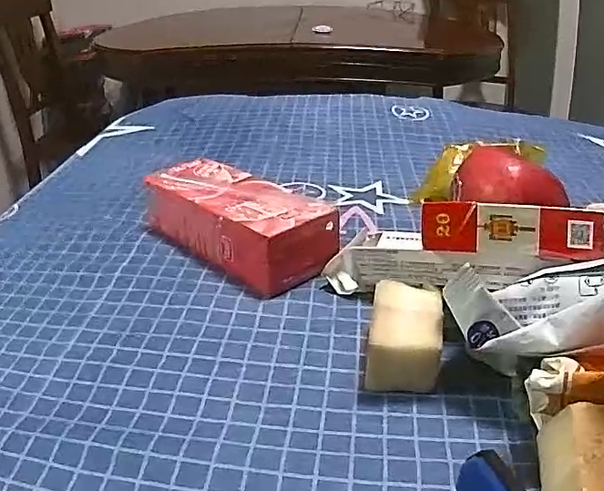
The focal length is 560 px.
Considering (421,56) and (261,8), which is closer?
(421,56)

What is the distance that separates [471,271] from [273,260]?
10.6cm

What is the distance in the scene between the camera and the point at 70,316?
292 mm

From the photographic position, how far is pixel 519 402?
0.745ft

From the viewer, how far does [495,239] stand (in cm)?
25.5

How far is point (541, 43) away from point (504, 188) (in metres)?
2.366

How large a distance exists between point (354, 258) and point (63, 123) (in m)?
1.992

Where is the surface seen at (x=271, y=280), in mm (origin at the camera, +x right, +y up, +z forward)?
(-16, -19, 308)

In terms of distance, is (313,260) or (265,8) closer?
(313,260)

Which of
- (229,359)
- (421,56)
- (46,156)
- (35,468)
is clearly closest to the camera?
(35,468)

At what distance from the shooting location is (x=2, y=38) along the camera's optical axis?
1.606 metres

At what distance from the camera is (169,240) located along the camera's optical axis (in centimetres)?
37.3

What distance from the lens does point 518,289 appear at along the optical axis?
226 mm

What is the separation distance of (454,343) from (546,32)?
8.060 ft

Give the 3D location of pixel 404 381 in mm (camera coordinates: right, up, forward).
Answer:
(46, -58, 239)

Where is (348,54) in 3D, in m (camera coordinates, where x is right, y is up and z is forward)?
(0.103, 0.397, 1.117)

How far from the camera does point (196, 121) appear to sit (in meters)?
0.624

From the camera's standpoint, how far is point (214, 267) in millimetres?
340

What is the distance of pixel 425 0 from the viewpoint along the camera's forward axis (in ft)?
7.008

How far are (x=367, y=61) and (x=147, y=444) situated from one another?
3.414ft

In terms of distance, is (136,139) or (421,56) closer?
(136,139)

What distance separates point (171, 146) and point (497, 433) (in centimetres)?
43.6

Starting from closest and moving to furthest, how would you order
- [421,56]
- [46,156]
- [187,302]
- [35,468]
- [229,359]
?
1. [35,468]
2. [229,359]
3. [187,302]
4. [421,56]
5. [46,156]
